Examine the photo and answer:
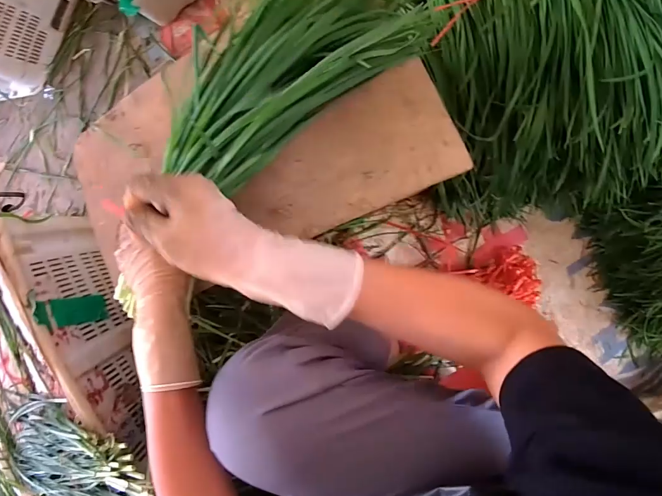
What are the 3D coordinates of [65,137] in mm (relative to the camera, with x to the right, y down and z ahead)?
(-693, -303, 806)

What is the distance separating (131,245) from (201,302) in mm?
420

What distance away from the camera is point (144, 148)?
0.462 meters

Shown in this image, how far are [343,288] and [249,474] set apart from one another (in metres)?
0.160

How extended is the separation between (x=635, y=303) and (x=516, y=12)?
644 millimetres

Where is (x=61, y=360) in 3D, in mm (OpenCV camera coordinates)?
(-431, 158, 484)

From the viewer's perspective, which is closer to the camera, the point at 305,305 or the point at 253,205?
the point at 305,305

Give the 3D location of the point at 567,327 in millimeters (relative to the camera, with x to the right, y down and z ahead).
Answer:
(526, 170, 738)

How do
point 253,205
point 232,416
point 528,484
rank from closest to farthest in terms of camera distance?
point 528,484, point 232,416, point 253,205

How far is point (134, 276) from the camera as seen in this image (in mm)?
349

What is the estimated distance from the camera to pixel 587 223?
0.696 meters

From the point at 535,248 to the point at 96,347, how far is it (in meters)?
0.875

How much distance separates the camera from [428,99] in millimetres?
422

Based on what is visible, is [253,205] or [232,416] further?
[253,205]

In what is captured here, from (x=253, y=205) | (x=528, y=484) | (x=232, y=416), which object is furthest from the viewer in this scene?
(x=253, y=205)

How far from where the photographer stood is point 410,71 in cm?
42.0

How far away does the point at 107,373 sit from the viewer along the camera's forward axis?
0.580 metres

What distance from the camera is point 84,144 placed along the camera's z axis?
47.6 cm

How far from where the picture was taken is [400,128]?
0.427 metres

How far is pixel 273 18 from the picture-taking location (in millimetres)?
344

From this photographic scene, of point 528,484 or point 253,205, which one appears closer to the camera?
point 528,484

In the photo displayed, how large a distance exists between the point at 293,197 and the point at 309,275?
7.54 inches

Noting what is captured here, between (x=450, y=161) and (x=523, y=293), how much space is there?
388 millimetres
